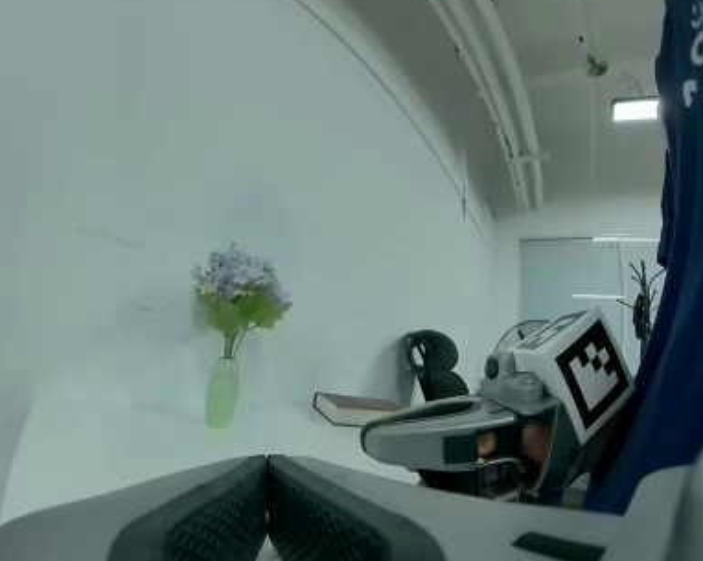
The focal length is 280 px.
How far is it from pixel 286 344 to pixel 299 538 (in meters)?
0.67

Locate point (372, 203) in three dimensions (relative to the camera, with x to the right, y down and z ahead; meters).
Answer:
(0.088, -0.305, 1.129)

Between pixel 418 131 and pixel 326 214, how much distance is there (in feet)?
3.83

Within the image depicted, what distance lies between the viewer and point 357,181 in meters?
1.05

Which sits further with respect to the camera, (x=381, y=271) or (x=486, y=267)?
(x=486, y=267)

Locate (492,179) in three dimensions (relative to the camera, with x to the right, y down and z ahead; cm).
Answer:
(179.9, -127.6, 351.3)

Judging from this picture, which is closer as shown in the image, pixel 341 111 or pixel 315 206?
pixel 315 206

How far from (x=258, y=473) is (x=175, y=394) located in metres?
0.51

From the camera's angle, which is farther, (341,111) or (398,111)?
(398,111)

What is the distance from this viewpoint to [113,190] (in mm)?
386

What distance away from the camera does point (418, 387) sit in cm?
145.4

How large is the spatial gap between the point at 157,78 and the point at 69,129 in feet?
0.79

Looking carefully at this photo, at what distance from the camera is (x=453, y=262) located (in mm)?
1973

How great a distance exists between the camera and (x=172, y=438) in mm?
310

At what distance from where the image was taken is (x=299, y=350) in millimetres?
748

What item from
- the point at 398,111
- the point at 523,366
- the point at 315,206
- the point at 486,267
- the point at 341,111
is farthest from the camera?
the point at 486,267

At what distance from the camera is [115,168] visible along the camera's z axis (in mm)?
389

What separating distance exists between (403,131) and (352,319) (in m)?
1.11

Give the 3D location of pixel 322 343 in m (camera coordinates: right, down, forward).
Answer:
(-0.082, 0.190, 0.834)

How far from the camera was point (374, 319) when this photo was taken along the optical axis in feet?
3.55

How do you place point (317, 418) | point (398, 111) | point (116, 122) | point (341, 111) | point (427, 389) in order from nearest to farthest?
point (116, 122), point (317, 418), point (341, 111), point (427, 389), point (398, 111)

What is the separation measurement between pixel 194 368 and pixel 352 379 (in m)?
0.60

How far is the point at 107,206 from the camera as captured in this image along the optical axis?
376 millimetres
